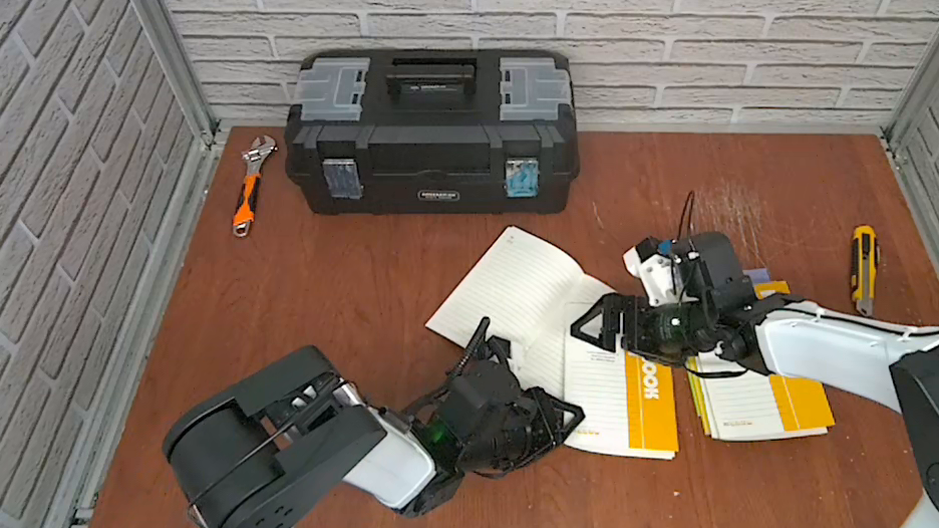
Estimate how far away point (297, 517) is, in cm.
49.5
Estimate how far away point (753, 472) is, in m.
0.877
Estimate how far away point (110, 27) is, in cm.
98.7
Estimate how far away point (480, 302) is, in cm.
100.2
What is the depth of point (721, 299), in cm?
75.8
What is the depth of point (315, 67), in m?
1.059
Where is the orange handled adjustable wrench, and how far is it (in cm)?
(246, 205), 110.9 cm
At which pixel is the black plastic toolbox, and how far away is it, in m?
(369, 130), 0.980 m
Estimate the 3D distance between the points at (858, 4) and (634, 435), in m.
0.719
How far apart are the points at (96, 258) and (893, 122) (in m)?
1.250
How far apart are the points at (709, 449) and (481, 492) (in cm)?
28.3
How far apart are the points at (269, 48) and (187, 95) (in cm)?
16.1
